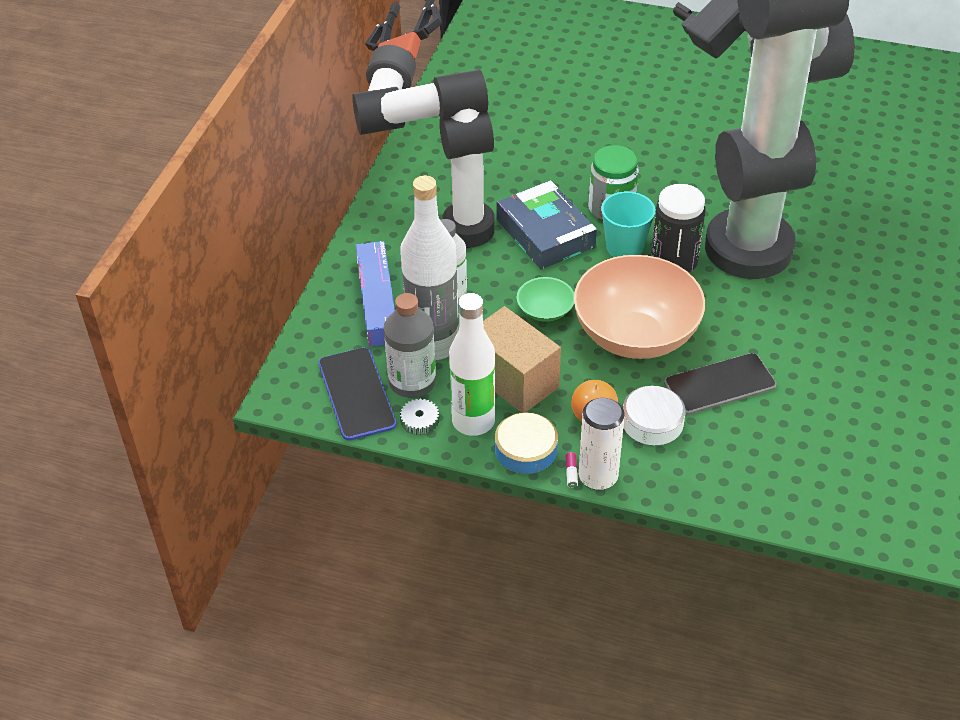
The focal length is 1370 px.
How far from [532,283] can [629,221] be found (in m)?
0.202

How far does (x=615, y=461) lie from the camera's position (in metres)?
1.784

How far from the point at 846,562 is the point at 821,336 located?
393mm

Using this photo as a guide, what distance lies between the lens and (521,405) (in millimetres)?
1901

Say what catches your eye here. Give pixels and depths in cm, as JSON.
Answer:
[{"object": "can", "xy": [653, 415], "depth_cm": 186.2}, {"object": "gear", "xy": [419, 416], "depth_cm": 191.1}]

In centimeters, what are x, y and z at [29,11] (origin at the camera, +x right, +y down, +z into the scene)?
(-121.9, -94.3, 371.2)

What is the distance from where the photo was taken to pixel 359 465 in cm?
265.0

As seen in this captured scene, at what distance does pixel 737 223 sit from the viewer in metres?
2.057

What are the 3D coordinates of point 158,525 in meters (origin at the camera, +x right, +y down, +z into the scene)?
(-0.509, 0.262, 2.171)

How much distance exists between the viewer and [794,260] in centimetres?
211.5

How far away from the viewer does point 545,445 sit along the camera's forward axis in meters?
1.829

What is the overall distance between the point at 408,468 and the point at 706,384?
0.436 metres

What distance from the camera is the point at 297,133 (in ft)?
7.833

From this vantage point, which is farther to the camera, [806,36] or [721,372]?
[721,372]

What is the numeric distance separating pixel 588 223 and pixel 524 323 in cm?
28.1

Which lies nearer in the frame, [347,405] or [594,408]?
[594,408]

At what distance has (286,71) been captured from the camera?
228.1 cm

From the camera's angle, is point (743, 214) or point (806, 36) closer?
point (806, 36)
